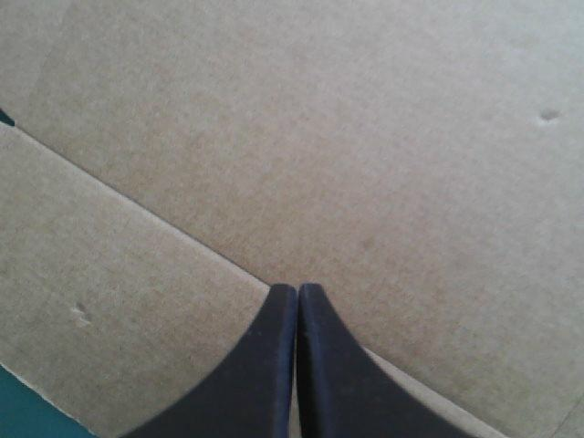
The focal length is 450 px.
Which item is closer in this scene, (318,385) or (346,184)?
(318,385)

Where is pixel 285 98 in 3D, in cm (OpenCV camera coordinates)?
(-0.3, -4.6, 20.7)

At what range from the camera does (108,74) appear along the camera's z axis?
225 mm

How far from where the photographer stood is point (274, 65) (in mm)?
209

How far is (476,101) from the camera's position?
0.192 meters

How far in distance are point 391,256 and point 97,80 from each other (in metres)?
0.167

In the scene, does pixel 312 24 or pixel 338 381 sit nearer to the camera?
pixel 338 381

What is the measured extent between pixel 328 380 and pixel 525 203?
0.481 feet

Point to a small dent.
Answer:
(547,115)

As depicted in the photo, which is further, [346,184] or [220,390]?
[346,184]

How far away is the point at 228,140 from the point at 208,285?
69 millimetres

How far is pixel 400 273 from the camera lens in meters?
0.194

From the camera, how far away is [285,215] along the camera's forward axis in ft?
0.675

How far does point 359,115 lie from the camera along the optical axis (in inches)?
7.91

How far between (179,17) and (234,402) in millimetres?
196

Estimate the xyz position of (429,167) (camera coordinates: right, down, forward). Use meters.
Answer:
(0.059, -0.013, 0.194)

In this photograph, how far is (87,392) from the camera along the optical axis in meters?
0.211

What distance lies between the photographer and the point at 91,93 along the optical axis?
228mm
